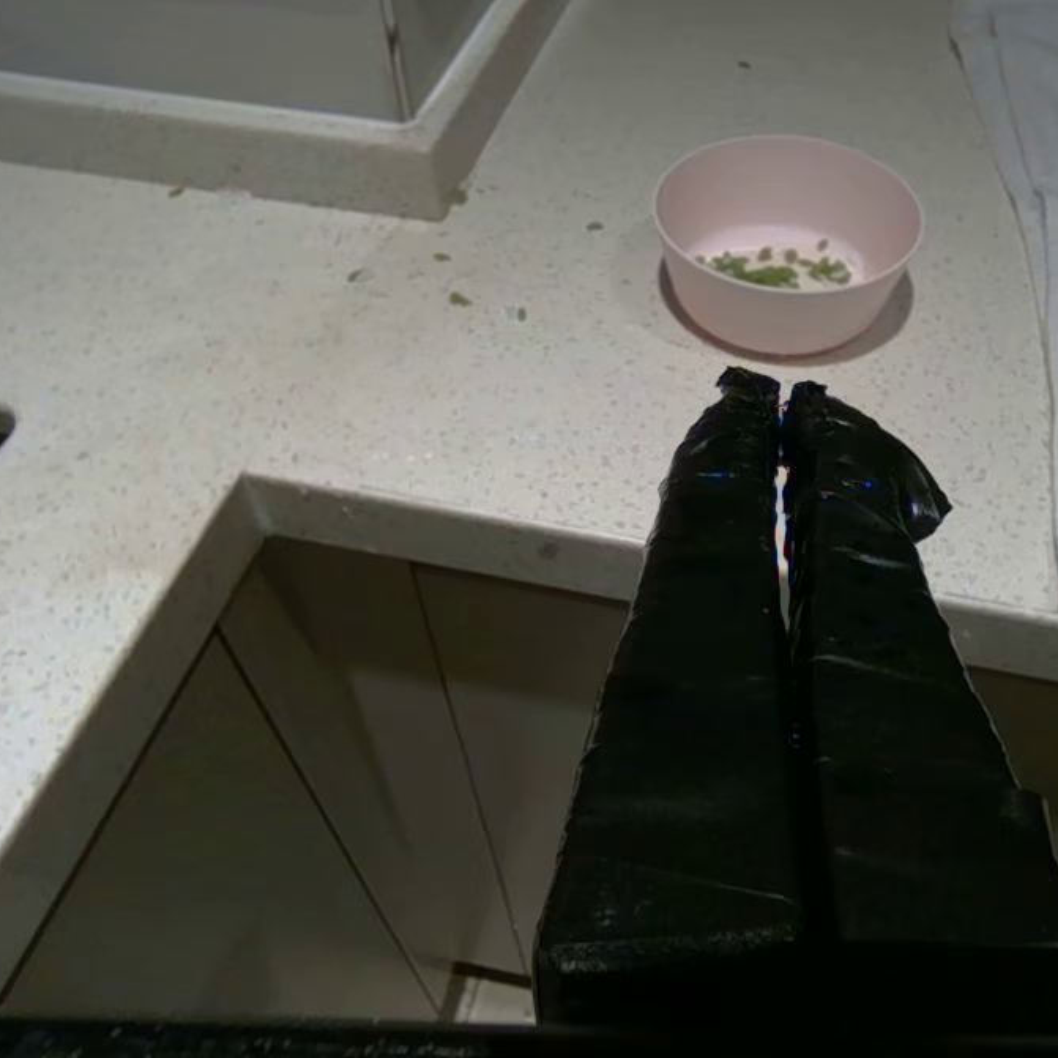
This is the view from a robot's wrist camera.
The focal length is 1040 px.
The small pink bowl has a width of 115 mm.
As far as I can tell, the small pink bowl is 501 mm from the camera.
